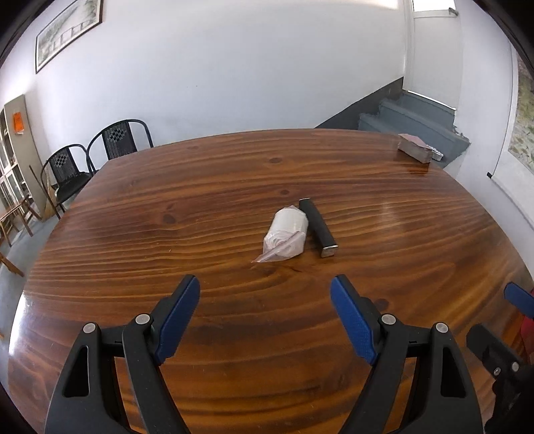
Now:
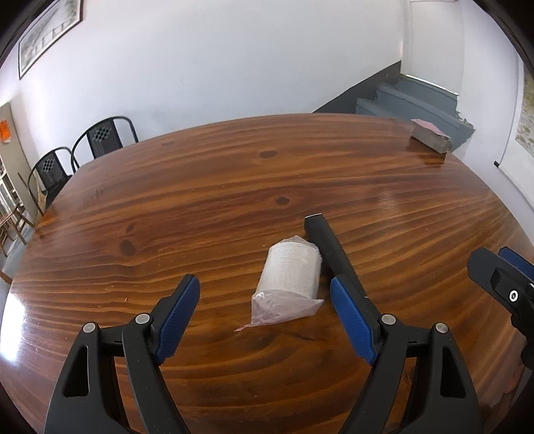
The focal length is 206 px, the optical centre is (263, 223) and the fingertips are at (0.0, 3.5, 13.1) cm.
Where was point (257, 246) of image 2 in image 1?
[267, 218]
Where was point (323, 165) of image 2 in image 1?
[318, 170]
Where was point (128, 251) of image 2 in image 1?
[170, 221]
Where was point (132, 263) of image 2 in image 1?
[174, 228]
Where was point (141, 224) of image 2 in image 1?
[179, 204]
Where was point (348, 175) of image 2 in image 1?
[339, 176]
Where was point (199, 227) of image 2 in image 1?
[225, 206]
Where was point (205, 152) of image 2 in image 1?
[226, 156]
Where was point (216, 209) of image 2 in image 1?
[238, 195]
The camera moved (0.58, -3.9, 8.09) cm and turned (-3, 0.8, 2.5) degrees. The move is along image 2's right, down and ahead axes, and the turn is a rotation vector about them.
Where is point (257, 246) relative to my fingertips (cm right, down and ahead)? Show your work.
Match in image 1: (267, 218)
Lens distortion: small
Corrected for the turn = (267, 218) rotated by (3, -0.8, -2.5) degrees = (264, 207)
Parallax in y = 207 − 246 = -39 px
Pixels from centre = 207 − 223 = -16 px
Depth = (focal length × move down − pixels from centre × move ahead) ÷ parallax = (206 × (-3.9) − (-16) × 8.09) ÷ (-39) = (-803.4 − (-129.44)) ÷ (-39) = -673.96 ÷ (-39) = 17.3 cm
Right of the camera = (x − centre x) × depth ÷ focal length = (257 − 263) × 17.3 ÷ 206 = -0.5 cm
Down from the camera = (y − centre y) × depth ÷ focal length = (246 − 223) × 17.3 ÷ 206 = 1.9 cm
From the fingertips = (right, down, depth) − fingertips = (-0.5, 1.9, 17.3) − (0.0, 3.5, 13.1) = (-0.5, -1.6, 4.2) cm
If I closed now, would that point be between the fingertips? no
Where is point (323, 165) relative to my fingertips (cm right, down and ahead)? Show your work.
Match in image 1: (318, 170)
Lens distortion: too large to triangulate
Estimated depth ≈ 26.1 cm
Right of the camera ≈ 8.2 cm
Down from the camera ≈ -7.8 cm
From the fingertips = (right, down, depth) − fingertips = (8.2, -7.8, 26.1) − (0.0, 3.5, 13.1) = (8.2, -11.3, 13.0) cm
If I closed now, would that point be between the fingertips? no
